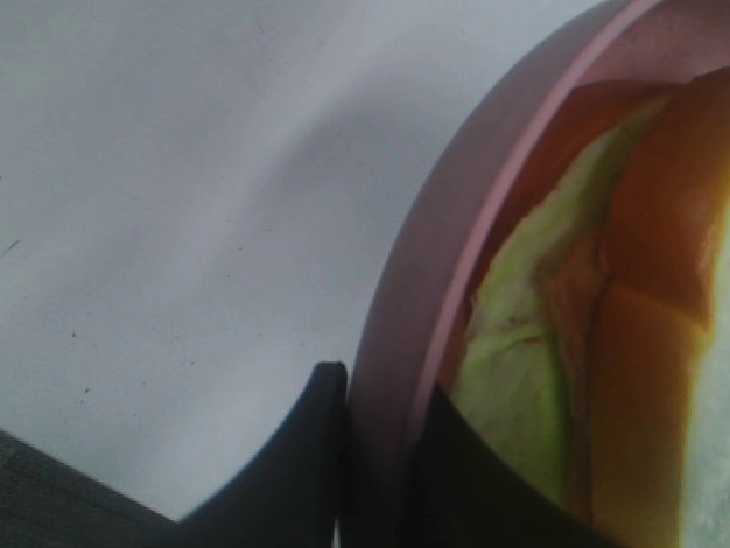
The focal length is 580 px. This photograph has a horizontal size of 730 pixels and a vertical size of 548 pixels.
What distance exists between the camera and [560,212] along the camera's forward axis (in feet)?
0.36

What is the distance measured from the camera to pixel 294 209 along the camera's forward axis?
0.29 m

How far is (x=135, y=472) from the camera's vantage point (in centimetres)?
27.4

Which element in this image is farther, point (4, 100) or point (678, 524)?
point (4, 100)

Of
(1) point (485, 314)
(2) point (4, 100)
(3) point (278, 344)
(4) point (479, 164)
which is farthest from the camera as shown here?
(3) point (278, 344)

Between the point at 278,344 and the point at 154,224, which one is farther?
the point at 278,344

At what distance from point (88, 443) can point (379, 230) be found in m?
0.17

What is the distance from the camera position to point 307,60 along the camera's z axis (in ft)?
0.88

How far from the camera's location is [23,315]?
0.23 metres

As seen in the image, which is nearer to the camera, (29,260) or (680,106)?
(680,106)

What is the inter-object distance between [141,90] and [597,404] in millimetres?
201

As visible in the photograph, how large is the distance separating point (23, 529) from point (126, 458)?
0.05m

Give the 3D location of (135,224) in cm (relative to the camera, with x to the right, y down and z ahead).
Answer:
(-9.5, -2.1, 24.2)

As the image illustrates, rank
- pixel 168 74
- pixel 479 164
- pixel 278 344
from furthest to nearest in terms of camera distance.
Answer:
pixel 278 344, pixel 168 74, pixel 479 164

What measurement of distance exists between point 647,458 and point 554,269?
1.50 inches

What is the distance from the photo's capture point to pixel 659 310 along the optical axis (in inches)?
4.08

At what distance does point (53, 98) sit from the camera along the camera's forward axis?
0.21 m

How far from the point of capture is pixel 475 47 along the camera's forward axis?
1.091ft

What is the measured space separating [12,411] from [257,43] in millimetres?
180

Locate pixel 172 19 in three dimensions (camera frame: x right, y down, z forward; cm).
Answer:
(-7.6, -10.0, 22.8)

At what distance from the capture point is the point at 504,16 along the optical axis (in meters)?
0.34

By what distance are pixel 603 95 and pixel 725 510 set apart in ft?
0.29

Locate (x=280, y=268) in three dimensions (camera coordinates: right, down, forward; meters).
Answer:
(-0.042, -0.003, 0.292)
